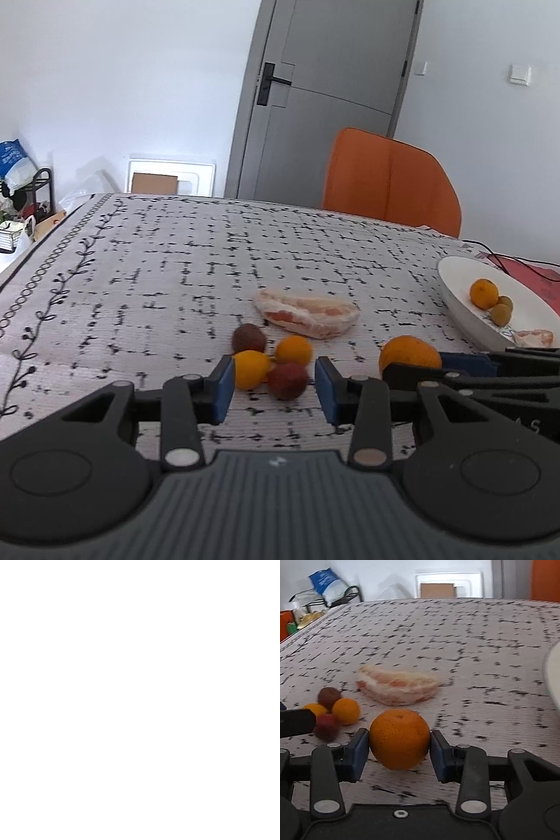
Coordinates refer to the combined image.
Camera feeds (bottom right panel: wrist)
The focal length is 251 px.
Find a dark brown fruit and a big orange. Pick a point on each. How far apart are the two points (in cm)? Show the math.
Dark brown fruit: at (329, 698), depth ≈ 22.9 cm
Big orange: at (399, 738), depth ≈ 12.2 cm
Gap across the image ≈ 6.8 cm
Depth gap = 22.9 - 12.2 = 10.7 cm
Distance = √(gap across the image² + depth gap²) = √(6.8² + 10.7²) = 12.7 cm
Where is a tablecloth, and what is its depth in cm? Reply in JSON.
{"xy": [461, 627], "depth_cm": 33.7}
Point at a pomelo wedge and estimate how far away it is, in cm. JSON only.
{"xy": [399, 685], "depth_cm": 22.5}
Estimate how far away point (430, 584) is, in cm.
160.1
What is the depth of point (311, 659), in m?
0.34
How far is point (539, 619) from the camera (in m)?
0.32
